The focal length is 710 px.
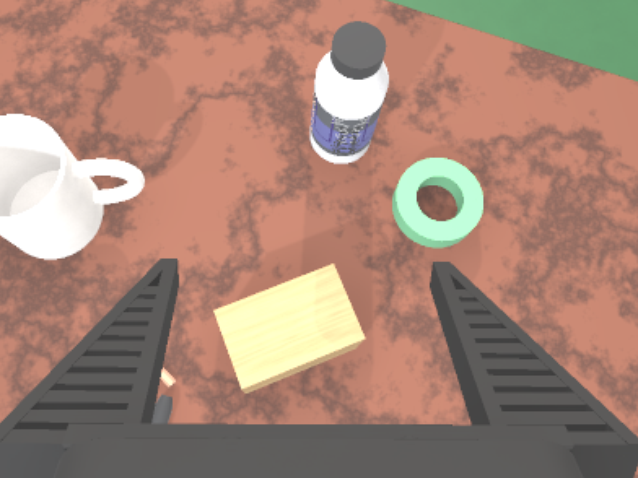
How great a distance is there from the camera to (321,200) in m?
0.494

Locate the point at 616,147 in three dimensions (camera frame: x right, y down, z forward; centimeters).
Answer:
(21.4, -6.7, 51.6)

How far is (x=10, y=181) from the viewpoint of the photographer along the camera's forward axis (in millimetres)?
463

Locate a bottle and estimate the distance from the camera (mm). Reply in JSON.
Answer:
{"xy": [349, 93], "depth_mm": 404}

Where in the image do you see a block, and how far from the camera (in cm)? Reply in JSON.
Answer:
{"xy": [288, 327], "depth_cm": 41.6}

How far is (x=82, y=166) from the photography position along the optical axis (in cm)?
40.7

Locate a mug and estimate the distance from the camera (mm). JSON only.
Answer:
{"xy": [25, 174], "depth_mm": 472}

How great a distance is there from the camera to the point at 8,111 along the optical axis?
498 millimetres

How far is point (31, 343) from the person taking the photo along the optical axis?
459 mm

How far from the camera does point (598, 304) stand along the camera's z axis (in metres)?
0.486

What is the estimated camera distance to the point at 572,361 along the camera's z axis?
18.73 inches

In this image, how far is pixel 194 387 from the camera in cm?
45.8
